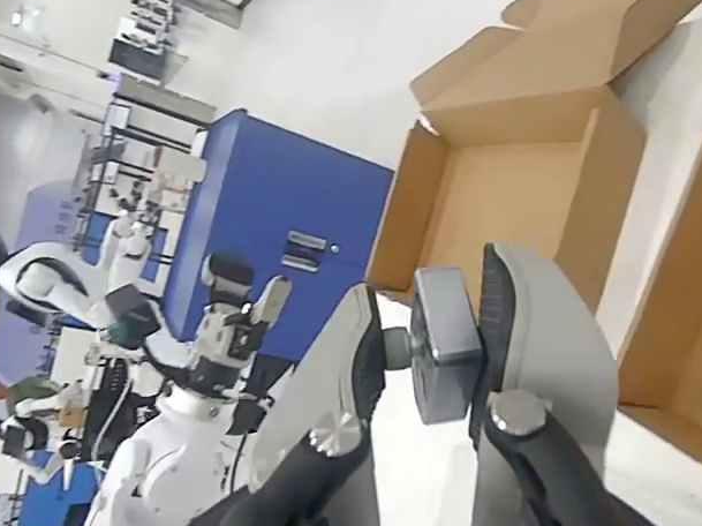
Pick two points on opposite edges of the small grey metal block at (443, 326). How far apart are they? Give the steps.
Real span ≈ 3.5 cm
Opposite edges: (439, 267), (452, 421)
Apparent span = √((452 − 439)² + (421 − 267)²) = 155 px
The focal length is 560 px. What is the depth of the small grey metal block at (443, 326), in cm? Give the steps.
Depth = focal length × real span / apparent span = 560 × 3.5 / 155 = 12.6 cm
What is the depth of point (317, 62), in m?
3.55
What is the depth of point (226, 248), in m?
1.45
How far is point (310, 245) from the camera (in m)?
1.59
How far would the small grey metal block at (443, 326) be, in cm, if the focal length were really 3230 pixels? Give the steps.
Depth = focal length × real span / apparent span = 3230 × 3.5 / 155 = 72.9 cm
